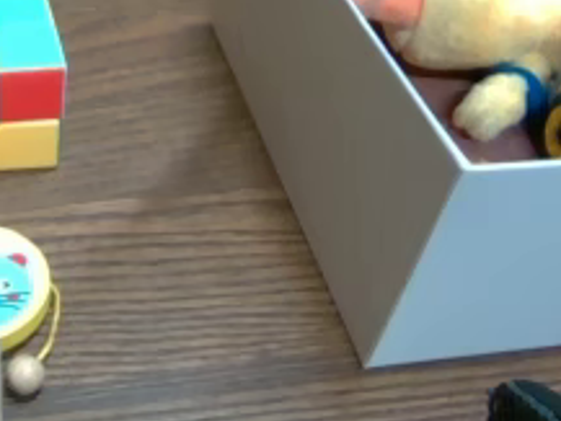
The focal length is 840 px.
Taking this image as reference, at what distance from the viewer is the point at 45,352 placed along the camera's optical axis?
26.1cm

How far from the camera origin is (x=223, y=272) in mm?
300

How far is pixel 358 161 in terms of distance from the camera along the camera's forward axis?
0.27 m

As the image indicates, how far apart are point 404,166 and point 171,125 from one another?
0.13m

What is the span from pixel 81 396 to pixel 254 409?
0.172ft

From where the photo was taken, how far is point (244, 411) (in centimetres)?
26.6

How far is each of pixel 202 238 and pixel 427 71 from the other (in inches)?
5.75

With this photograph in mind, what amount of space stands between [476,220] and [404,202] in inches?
0.76

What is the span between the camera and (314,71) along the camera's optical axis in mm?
292

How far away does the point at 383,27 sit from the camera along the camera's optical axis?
0.36m

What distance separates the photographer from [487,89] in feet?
1.19

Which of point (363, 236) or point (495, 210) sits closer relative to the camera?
point (495, 210)

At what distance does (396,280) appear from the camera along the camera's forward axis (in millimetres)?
258

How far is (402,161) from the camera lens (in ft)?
0.81

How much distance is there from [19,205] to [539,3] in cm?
22.1

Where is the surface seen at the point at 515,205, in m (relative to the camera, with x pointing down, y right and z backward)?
(-0.002, 0.059, -0.238)

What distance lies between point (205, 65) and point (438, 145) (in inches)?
6.75

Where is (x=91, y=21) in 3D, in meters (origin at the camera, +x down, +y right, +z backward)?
(-0.088, -0.088, -0.382)

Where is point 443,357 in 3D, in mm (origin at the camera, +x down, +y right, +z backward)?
(46, 49, -297)
